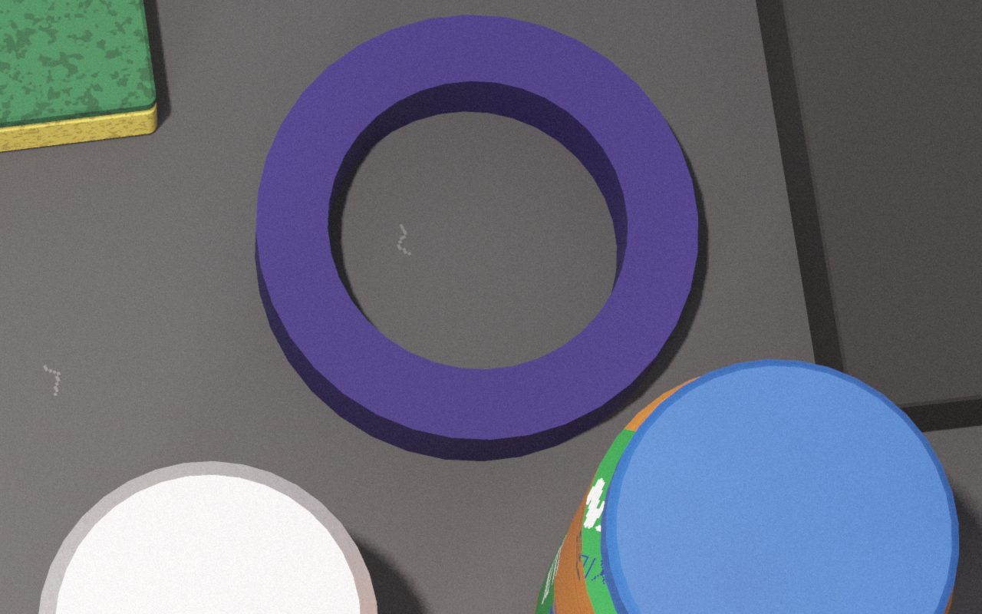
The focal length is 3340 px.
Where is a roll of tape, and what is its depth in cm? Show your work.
Position in the image: (530, 94)
Opposite edges: (464, 459), (488, 16)
Size in the image = √((488 - 464)² + (459 - 16)²) = 444 px
Actual size ≈ 11.4 cm
Depth = focal length · actual size / size in the image = 3340 · 11.4 / 444 = 85.8 cm
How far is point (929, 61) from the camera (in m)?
0.855
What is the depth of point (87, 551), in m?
0.726
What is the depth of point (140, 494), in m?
0.730
